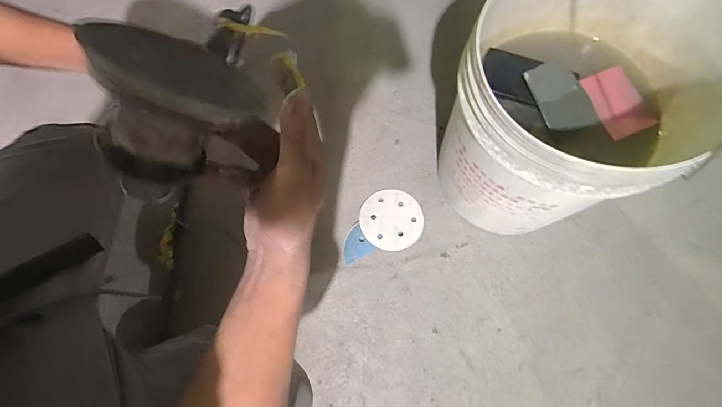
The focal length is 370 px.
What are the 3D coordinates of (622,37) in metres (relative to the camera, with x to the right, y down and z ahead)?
(0.373, -0.236, 0.523)

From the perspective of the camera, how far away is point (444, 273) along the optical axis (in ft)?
2.19

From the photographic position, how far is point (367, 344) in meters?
0.64

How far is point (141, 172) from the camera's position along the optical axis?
257 millimetres

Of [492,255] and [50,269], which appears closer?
[50,269]

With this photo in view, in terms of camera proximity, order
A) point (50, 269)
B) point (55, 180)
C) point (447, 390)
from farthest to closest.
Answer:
point (447, 390) → point (55, 180) → point (50, 269)

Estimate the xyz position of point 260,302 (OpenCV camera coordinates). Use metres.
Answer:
(-0.076, 0.075, 0.277)

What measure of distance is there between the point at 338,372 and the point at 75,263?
16.54 inches

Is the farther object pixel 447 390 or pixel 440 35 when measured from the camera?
pixel 440 35

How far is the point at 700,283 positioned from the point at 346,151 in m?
0.67

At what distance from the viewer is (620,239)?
2.212 ft

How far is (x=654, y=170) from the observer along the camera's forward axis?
0.34 m

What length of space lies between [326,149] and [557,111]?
0.41 m

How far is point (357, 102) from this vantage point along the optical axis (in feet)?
2.52

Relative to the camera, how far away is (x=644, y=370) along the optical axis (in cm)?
61.3

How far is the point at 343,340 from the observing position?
2.113 feet

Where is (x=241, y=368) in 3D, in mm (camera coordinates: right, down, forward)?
(-88, 122, 271)

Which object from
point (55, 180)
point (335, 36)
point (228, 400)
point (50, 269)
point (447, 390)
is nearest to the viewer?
point (228, 400)

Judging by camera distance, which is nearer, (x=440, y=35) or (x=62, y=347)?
(x=62, y=347)

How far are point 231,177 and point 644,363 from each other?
0.72 metres

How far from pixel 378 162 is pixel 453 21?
14.50 inches

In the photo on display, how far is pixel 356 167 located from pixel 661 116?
0.48 m

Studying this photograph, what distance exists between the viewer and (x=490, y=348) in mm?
628
